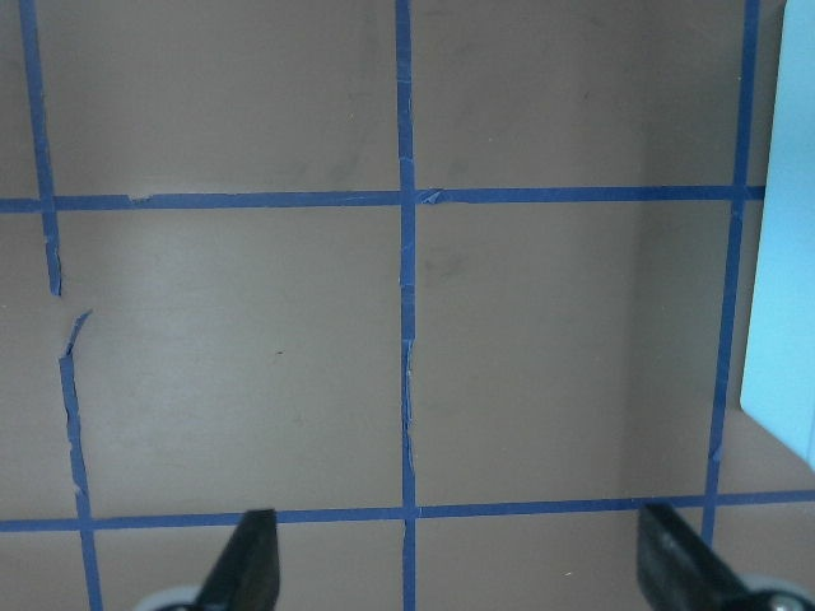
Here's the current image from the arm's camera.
The side-to-side move that centers the gripper on the blue tape grid located at <740, 191> is 22.3 centimetres right.
The blue tape grid located at <740, 191> lies ahead of the gripper tips, along the gripper axis, by 27.6 centimetres.
The end-effector-frame vertical offset from the gripper line to the blue tape grid located at <740, 191> comes out to 10.9 centimetres up.
